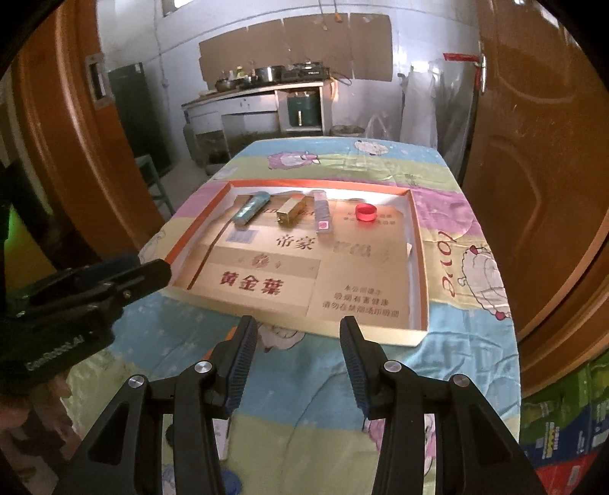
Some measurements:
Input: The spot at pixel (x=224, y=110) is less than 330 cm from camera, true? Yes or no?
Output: yes
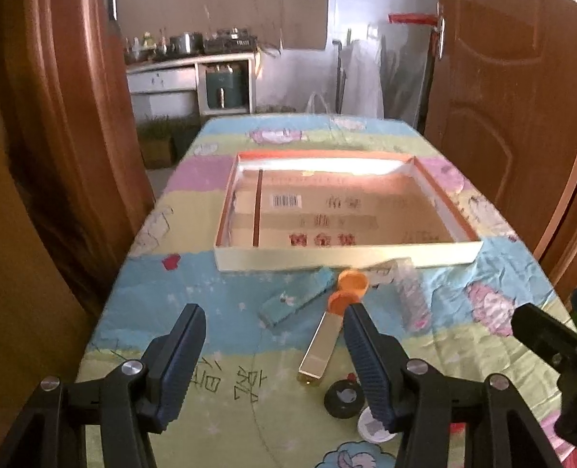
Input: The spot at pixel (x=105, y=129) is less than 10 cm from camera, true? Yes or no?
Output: no
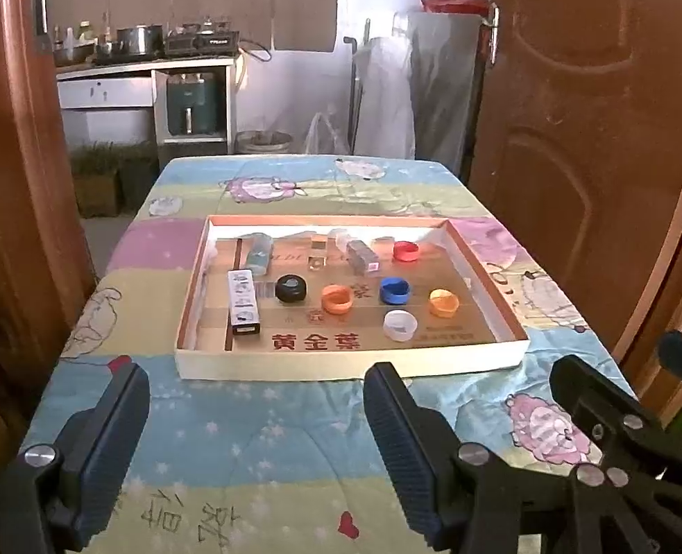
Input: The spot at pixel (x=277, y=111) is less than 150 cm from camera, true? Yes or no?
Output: no
